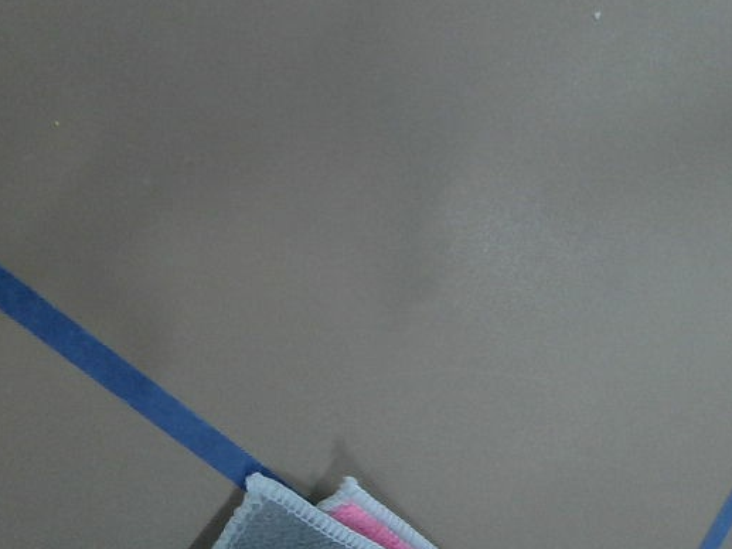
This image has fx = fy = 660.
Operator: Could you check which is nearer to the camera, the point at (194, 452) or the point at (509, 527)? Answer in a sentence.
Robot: Looking at the point at (194, 452) and the point at (509, 527), what sits nearer the lens is the point at (194, 452).
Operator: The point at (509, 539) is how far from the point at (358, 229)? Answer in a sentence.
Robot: A string stretched from the point at (358, 229) to the point at (509, 539) would measure 5.2 in.
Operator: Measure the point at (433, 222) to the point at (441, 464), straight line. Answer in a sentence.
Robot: The real-world distance between the point at (433, 222) and the point at (441, 464) is approximately 3.5 in.
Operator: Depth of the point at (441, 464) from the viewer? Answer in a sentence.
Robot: In camera coordinates, the point at (441, 464) has a depth of 9.5 in.
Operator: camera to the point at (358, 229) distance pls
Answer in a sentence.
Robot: From the viewpoint of this photo, the point at (358, 229) is 9.0 in away.
